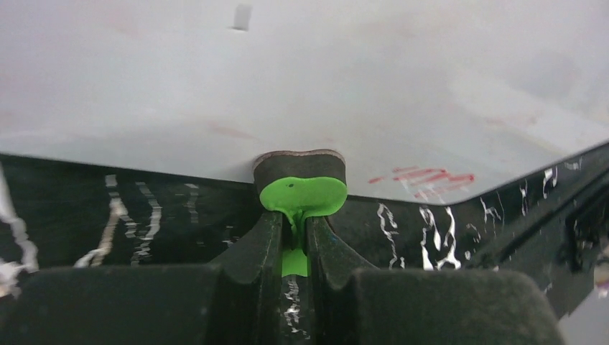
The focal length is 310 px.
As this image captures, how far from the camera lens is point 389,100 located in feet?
0.323

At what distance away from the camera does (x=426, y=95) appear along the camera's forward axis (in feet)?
0.324

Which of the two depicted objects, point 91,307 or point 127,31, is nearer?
point 91,307

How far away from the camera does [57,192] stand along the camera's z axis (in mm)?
121

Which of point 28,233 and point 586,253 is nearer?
point 28,233

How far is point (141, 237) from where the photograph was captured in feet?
0.448

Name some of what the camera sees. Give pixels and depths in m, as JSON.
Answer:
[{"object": "small green eraser", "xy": [301, 192], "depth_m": 0.123}]

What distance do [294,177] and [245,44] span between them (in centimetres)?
5.5

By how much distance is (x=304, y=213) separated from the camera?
0.129 meters

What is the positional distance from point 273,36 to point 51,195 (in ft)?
0.362

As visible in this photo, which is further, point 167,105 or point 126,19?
point 167,105

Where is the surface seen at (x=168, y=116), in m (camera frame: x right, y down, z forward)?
(-0.040, -0.018, 0.094)

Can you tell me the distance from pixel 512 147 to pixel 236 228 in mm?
136

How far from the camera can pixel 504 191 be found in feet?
0.878

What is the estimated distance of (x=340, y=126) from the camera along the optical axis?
0.356ft

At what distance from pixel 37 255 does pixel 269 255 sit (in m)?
0.101

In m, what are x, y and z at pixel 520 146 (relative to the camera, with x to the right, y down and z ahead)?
(0.102, -0.013, 0.141)

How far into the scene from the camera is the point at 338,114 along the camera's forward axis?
102 mm
